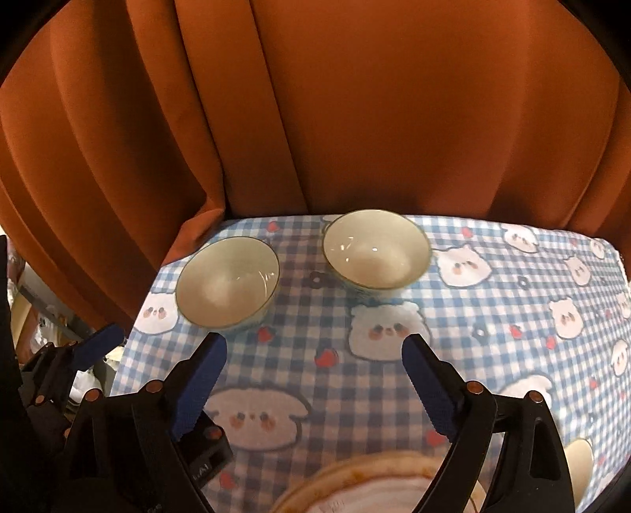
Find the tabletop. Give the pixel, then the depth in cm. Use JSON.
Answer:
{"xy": [513, 316], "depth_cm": 25.4}

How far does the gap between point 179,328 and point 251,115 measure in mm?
299

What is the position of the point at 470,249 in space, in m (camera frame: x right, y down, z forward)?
(0.256, -0.035, 0.337)

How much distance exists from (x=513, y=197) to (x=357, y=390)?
42.4 cm

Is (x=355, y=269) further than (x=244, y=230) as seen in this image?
No

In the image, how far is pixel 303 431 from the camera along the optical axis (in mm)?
208

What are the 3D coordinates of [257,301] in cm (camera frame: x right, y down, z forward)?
(-6.8, 3.7, 28.7)

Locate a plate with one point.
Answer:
(375, 485)

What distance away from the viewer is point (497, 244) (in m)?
0.339

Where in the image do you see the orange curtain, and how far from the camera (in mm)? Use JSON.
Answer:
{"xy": [355, 118], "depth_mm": 267}

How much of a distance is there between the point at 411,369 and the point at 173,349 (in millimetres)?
298

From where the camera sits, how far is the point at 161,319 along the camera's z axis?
305mm

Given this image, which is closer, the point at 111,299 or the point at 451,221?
the point at 451,221

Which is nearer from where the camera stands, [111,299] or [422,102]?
[422,102]

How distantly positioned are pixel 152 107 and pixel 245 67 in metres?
0.204

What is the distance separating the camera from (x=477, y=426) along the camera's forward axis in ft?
0.165

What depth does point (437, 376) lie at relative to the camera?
0.078 metres

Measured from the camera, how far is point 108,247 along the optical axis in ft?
1.294

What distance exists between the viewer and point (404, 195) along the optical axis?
36.5 centimetres

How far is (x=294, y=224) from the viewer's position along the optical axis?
0.399 metres
